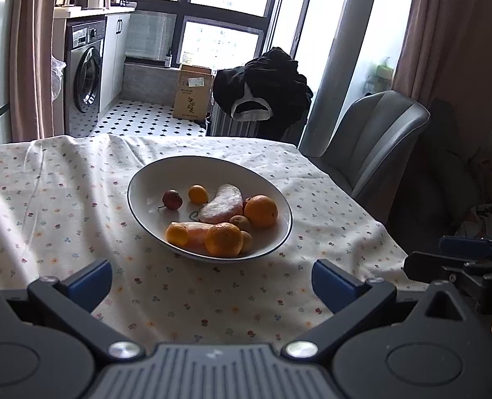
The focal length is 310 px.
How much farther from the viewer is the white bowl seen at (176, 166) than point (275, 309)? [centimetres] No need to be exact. 12 cm.
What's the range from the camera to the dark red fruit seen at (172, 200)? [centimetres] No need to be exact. 38 cm.
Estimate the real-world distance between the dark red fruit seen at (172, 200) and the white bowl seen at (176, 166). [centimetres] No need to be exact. 7 cm.
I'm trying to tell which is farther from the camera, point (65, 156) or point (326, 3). Point (326, 3).
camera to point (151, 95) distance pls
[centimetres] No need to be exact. 267 cm.
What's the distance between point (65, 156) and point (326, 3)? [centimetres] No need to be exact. 175 cm.
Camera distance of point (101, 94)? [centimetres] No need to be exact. 201 cm.
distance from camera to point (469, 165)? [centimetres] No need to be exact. 129 cm.
